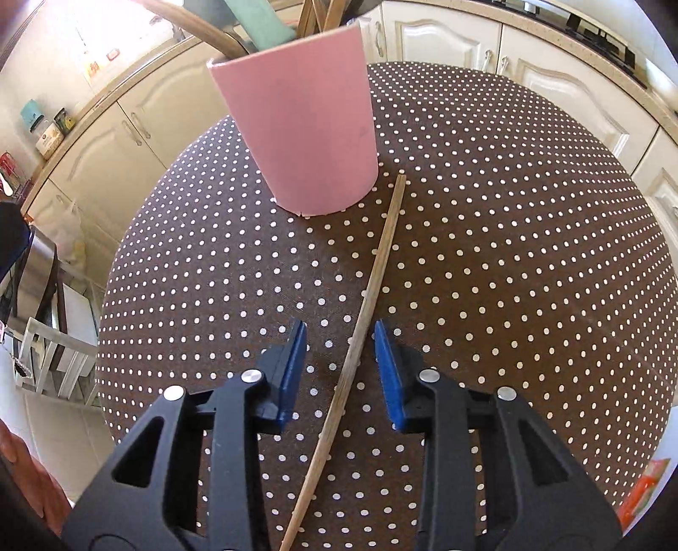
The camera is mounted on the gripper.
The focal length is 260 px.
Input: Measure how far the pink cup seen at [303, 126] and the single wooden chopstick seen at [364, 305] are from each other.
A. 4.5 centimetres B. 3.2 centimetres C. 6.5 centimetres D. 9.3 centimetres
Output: D
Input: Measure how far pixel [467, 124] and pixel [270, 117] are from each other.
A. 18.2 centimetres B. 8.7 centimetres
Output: A
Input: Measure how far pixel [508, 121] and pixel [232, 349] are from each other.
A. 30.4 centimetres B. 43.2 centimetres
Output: A
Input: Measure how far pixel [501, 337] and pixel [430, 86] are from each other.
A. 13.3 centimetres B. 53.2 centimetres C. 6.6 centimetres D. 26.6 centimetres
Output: D
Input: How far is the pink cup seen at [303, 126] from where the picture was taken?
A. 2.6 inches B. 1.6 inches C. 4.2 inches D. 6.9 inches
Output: C
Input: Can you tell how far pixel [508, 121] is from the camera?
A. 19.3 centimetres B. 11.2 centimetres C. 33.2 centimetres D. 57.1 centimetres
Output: A
